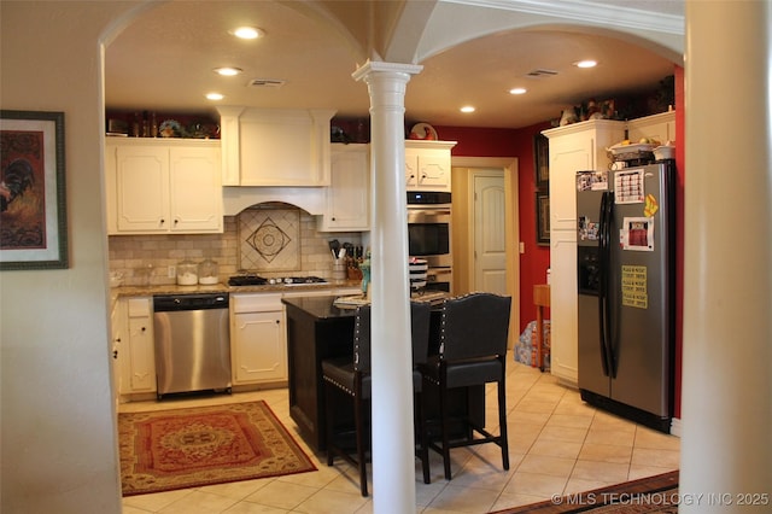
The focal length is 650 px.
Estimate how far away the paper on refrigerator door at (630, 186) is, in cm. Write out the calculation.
Opposite edges: (629, 169), (629, 204)
Real size ≈ 23.6 cm
Size in the image = 204 − 169 = 35 px
Distance = focal length × real size ÷ size in the image = 650 × 23.6 ÷ 35 = 438.3 cm
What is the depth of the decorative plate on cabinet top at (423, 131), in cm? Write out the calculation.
Opposite edges: (408, 133), (437, 135)
Real size ≈ 28.6 cm
Size in the image = √((437 − 408)² + (135 − 133)²) = 29 px
Distance = focal length × real size ÷ size in the image = 650 × 28.6 ÷ 29 = 641.0 cm
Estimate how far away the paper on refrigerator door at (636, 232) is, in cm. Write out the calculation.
Opposite edges: (619, 234), (653, 234)
Real size ≈ 23.1 cm
Size in the image = 653 − 619 = 34 px
Distance = focal length × real size ÷ size in the image = 650 × 23.1 ÷ 34 = 441.6 cm
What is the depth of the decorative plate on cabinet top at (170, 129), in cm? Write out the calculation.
Opposite edges: (158, 128), (181, 128)
Real size ≈ 19.9 cm
Size in the image = 181 − 158 = 23 px
Distance = focal length × real size ÷ size in the image = 650 × 19.9 ÷ 23 = 562.4 cm
